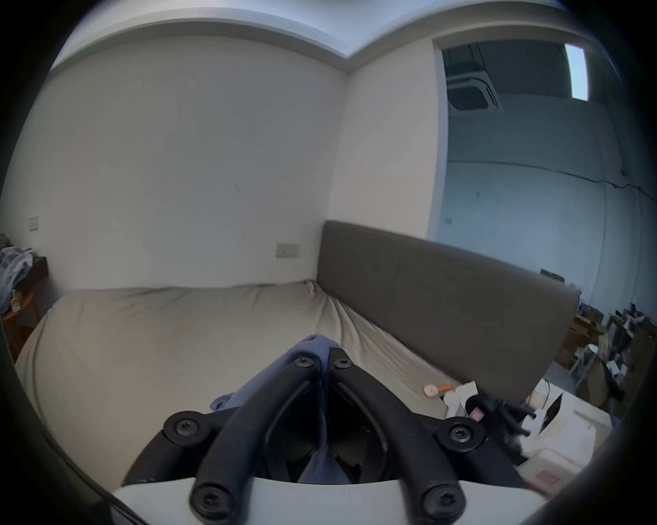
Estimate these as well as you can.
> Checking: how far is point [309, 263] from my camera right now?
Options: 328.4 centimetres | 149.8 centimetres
149.8 centimetres
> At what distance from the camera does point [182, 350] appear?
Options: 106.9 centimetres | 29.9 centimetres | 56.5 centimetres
56.5 centimetres
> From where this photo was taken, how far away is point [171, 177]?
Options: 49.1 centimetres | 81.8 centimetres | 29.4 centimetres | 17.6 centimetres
81.8 centimetres
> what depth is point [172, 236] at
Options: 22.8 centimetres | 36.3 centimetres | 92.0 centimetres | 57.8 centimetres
92.0 centimetres
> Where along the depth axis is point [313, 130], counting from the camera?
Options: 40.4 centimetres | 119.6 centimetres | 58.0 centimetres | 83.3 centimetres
119.6 centimetres
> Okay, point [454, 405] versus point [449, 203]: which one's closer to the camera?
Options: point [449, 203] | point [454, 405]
point [454, 405]
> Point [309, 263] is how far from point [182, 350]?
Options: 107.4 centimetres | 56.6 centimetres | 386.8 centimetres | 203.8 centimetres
107.4 centimetres
